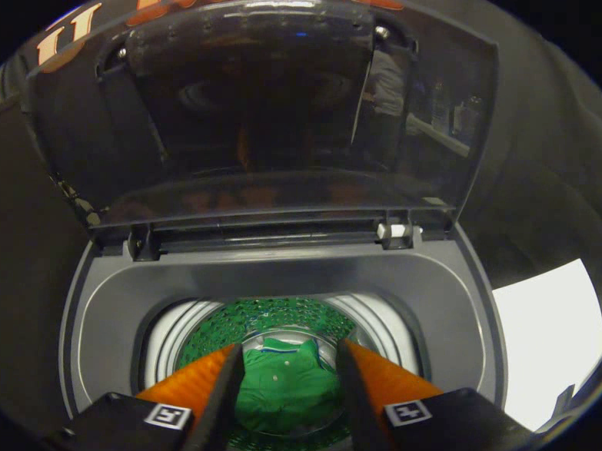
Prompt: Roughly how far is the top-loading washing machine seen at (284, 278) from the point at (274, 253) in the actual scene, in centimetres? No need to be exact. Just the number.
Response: 3

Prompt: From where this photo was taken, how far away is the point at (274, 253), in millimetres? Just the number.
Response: 215

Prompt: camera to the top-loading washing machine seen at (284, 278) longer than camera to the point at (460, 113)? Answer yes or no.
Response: yes

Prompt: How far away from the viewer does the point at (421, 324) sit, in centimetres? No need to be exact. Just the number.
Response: 22

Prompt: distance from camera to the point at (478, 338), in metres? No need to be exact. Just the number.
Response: 0.15

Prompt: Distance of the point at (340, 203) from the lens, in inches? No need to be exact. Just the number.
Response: 8

